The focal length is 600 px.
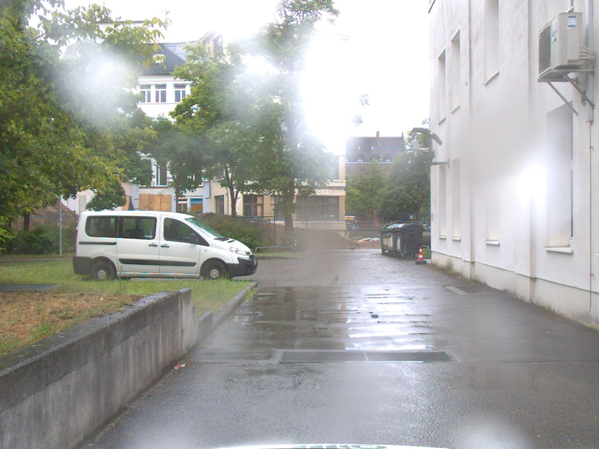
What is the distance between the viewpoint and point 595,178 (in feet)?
28.7

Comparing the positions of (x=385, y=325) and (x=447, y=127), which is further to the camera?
(x=447, y=127)

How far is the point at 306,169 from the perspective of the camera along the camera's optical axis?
1251 inches

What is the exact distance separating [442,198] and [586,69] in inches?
460

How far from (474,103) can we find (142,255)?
9473 mm

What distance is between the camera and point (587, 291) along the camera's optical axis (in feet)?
30.0

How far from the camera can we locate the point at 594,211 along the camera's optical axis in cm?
877

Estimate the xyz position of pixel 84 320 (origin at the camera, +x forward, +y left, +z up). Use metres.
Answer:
(4.90, 1.74, -0.74)

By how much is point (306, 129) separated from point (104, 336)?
93.2 ft

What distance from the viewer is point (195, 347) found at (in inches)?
306

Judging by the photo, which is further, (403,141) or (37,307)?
(403,141)

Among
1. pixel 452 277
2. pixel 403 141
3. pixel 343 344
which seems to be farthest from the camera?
pixel 403 141

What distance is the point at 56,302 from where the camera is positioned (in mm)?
6308

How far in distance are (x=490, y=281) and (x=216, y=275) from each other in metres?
6.89

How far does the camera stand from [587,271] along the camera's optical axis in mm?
9049

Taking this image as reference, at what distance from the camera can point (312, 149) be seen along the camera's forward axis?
113 ft

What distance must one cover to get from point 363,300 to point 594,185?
520 cm

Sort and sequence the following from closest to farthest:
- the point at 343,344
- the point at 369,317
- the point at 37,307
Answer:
the point at 37,307
the point at 343,344
the point at 369,317

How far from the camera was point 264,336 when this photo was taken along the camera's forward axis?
8787 millimetres

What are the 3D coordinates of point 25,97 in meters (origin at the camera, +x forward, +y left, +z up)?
(6.74, 3.04, 1.34)

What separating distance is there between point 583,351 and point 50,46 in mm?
7091

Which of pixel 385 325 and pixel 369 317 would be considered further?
pixel 369 317

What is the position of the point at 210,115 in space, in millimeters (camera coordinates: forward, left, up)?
(40324, 5922, 6911)
